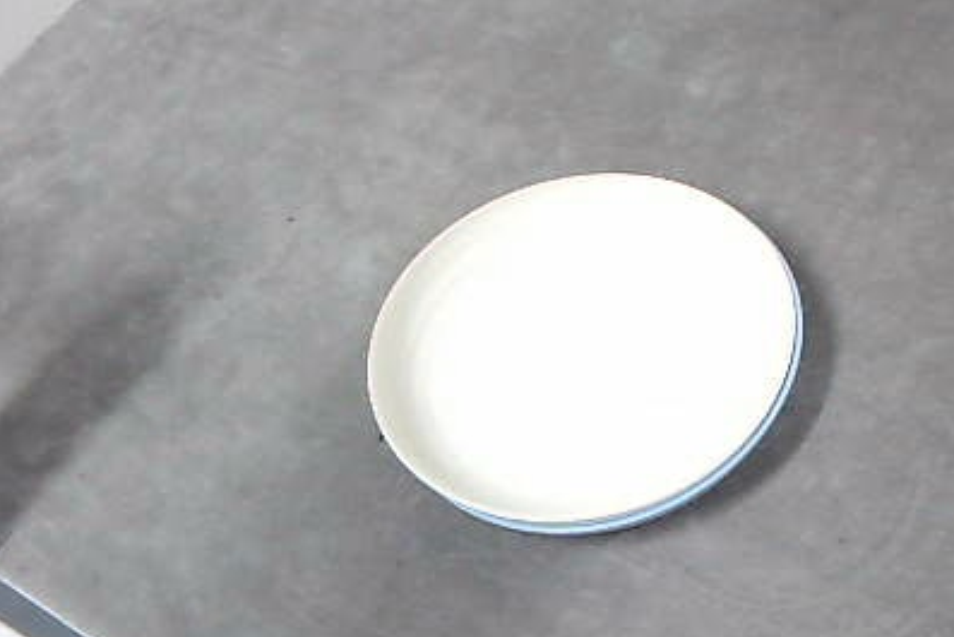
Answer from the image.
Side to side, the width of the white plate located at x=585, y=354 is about 197 millimeters.
